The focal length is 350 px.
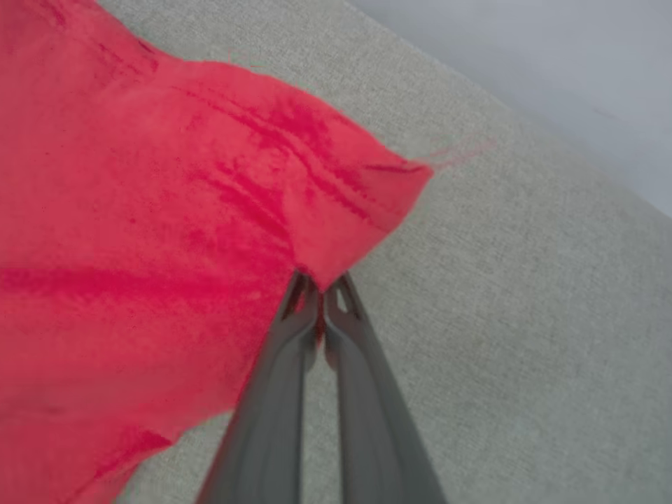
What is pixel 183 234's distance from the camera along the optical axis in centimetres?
16.5

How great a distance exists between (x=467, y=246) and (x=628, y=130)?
316 mm

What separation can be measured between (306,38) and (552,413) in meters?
0.256

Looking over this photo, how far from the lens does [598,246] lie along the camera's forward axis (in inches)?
8.67

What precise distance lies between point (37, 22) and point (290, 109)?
14.2 centimetres

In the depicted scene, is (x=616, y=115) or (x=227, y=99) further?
(x=616, y=115)

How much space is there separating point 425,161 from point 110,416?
20.4 centimetres

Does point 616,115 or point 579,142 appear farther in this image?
point 579,142

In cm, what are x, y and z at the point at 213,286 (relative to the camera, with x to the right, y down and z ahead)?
(-6.0, 1.7, 16.3)

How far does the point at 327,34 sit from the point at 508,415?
0.239 metres

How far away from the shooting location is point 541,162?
0.220m

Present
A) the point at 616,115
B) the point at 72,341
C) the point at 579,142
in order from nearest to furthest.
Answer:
the point at 72,341
the point at 616,115
the point at 579,142

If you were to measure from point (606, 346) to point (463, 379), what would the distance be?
10.0cm

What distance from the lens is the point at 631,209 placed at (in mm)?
236

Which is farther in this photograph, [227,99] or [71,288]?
[227,99]

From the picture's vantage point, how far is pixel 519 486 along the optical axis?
186 millimetres

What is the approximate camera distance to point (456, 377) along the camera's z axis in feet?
0.599

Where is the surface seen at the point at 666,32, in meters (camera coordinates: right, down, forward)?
(0.264, -0.175, 0.266)

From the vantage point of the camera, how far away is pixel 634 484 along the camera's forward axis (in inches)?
8.09

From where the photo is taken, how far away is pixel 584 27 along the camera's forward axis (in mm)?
293

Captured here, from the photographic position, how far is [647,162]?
15.24 inches

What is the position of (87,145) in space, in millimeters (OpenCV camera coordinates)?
(-124, -53, 160)

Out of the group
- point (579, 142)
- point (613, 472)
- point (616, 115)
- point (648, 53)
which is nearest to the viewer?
point (613, 472)
